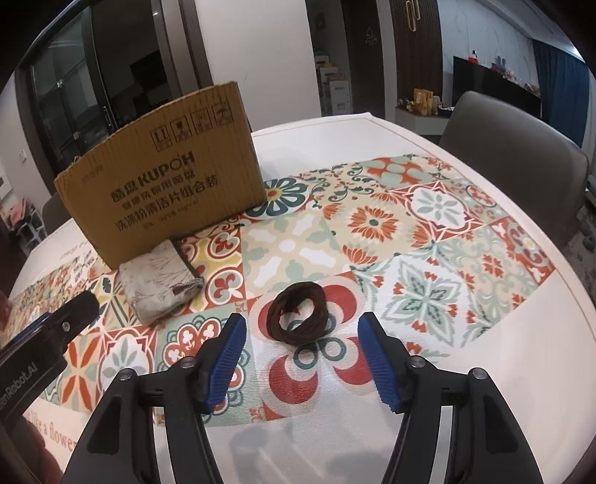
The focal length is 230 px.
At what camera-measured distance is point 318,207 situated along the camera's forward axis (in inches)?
10.07

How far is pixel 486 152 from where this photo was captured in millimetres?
325

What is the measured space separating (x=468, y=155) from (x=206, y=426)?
60.3cm

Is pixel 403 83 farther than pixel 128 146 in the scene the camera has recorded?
Yes

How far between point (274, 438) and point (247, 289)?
12.2 cm

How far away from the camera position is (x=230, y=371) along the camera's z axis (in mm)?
87

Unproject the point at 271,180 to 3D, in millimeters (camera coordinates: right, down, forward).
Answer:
(-44, -110, 316)

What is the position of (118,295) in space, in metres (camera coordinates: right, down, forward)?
(-0.218, 0.046, 0.206)

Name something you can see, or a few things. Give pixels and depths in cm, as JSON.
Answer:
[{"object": "dark brown hair scrunchie", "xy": [300, 316], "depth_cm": 16.8}, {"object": "box", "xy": [164, 178], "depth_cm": 19.5}]

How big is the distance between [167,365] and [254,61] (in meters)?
1.401

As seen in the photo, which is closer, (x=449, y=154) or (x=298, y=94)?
(x=449, y=154)

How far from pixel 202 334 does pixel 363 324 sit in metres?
0.128

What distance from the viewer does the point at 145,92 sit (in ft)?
7.234

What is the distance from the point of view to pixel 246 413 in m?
0.122

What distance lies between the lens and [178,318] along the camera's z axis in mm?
179

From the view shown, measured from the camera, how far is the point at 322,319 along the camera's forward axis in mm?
152

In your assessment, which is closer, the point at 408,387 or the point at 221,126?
the point at 408,387

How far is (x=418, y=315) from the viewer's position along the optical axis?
15.3cm
